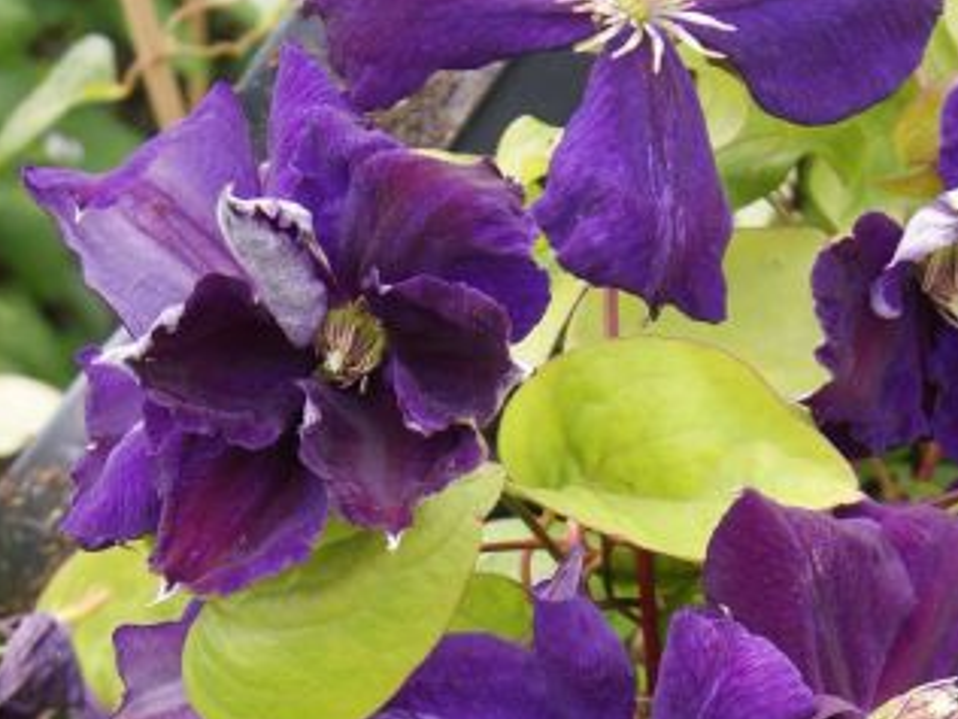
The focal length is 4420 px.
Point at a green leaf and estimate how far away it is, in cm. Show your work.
Pixel: (662, 441)
Opposite edges: (504, 426), (853, 468)
Apparent size = sqrt((853 - 504)^2 + (468 - 426)^2) = 352 px
Actual size: about 4.9 cm
Distance = focal length * actual size / apparent size = 4420 * 4.9 / 352 = 61.5 cm
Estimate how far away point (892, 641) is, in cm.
60.9
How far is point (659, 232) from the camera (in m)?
0.615
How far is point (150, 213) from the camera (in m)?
0.604
